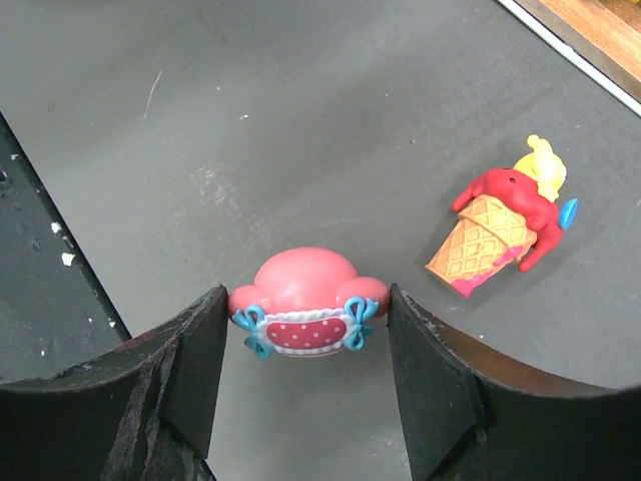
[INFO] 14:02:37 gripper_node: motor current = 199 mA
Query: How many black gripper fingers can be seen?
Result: Two
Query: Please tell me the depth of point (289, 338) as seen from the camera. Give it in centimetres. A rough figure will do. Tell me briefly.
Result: From the viewpoint of this photo, point (289, 338) is 13 cm away.
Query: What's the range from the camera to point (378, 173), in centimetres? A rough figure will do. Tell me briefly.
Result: Measured from the camera, point (378, 173) is 19 cm away.
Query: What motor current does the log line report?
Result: 199 mA
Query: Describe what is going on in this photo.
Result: A black gripper is holding a glossy pink toy with blue bows and a spotted panel between its fingertips. Below it is a scuffed grey surface, where a colourful toy with a waffle cone lies to the right. A strip of wood with a pale edge crosses the top right corner.
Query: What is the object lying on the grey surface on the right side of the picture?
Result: A toy shaped like an ice cream cone
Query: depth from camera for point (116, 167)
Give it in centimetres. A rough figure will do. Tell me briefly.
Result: The estimated depth of point (116, 167) from the camera is 19 cm.
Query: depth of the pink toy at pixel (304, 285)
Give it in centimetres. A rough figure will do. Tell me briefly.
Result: The pink toy at pixel (304, 285) lies at roughly 13 cm from the camera.
